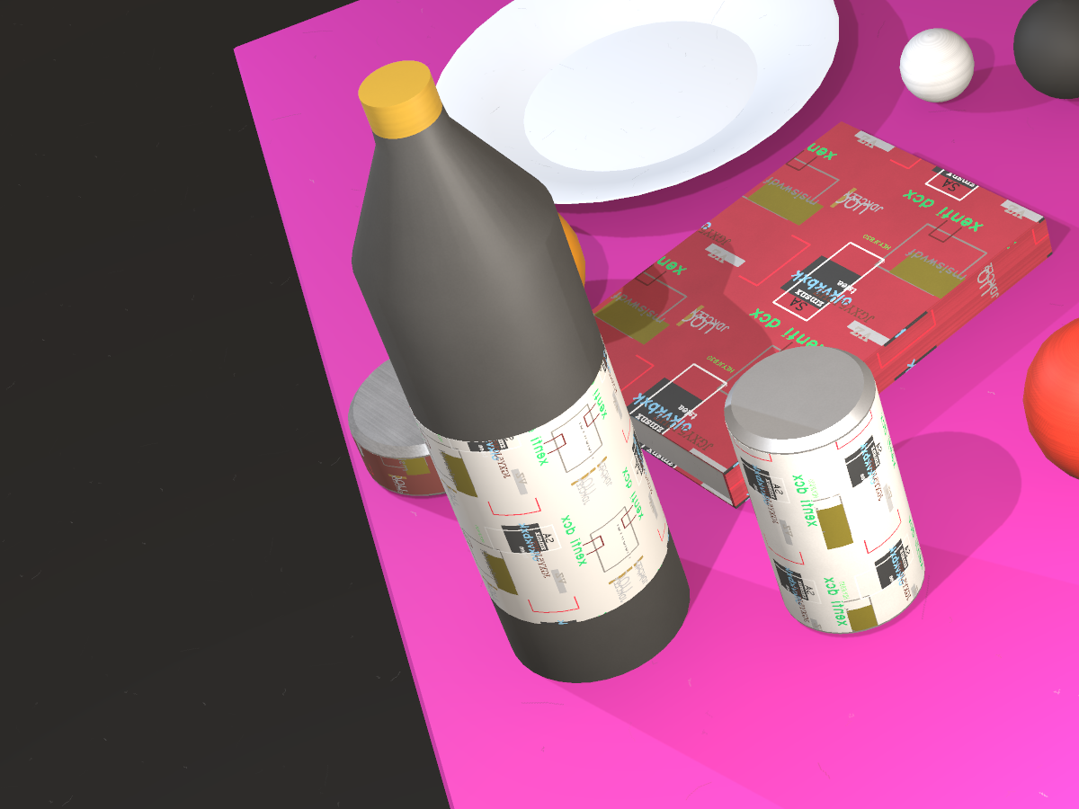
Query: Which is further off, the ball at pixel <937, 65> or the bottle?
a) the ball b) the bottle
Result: a
